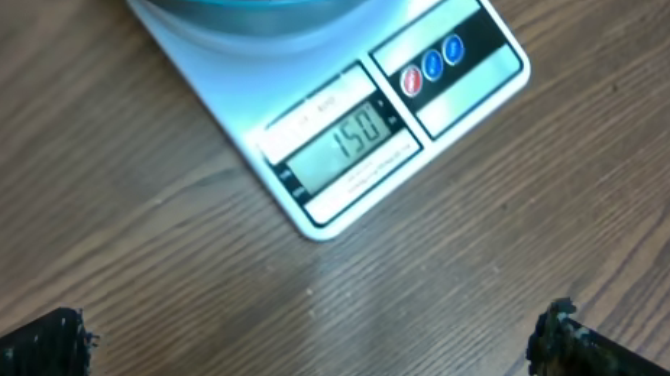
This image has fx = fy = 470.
In this image, the depth of the bowl @ (272,3) is roughly 0.146 m.
The point at (204,370) has a depth from the camera of 0.226 m.
In camera coordinates, the point at (651,97) has a depth of 0.274 m.
The camera sees the scale @ (460,81) at a depth of 0.243 m.
